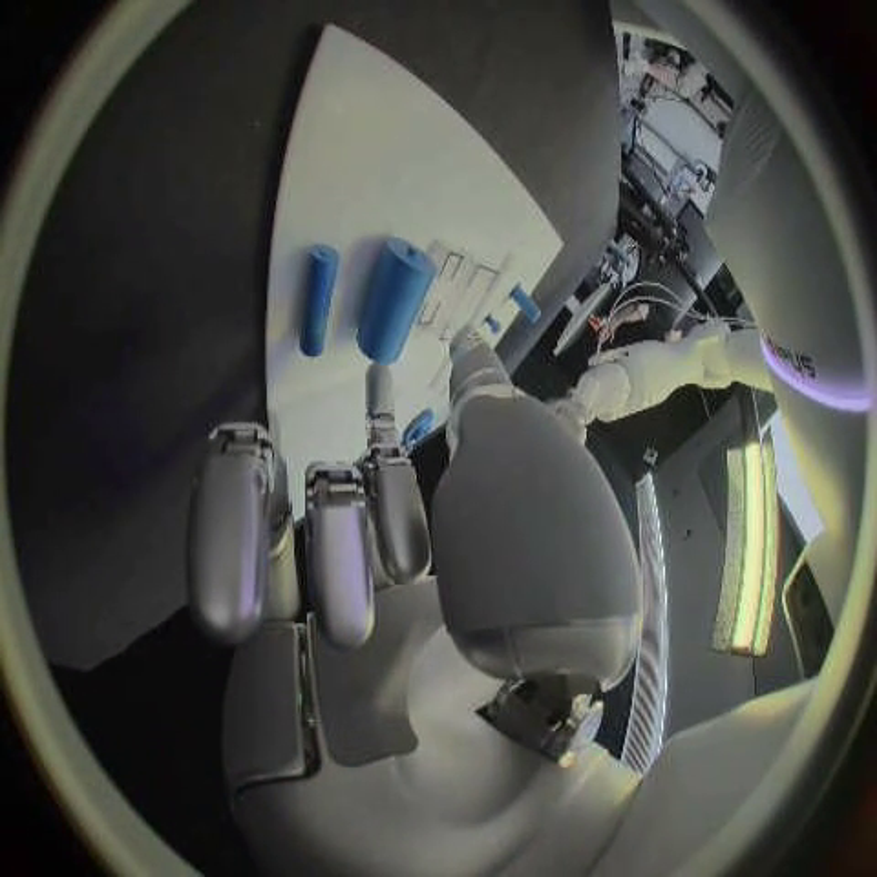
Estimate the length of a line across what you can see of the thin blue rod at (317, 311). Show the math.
Actual size ≈ 5.0 cm
Opposite edges: (313, 357), (324, 246)
Size in the image = √((324 − 313)² + (357 − 246)²) = 112 px
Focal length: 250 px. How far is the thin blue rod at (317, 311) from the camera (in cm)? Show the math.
Distance = focal length × actual size / size in the image = 250 × 5.0 / 112 = 11.2 cm
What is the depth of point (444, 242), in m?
0.160
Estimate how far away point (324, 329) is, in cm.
12.2
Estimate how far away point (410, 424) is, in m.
0.393
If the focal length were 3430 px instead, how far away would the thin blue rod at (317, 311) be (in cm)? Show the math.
Distance = focal length × actual size / size in the image = 3430 × 5.0 / 112 = 153.1 cm
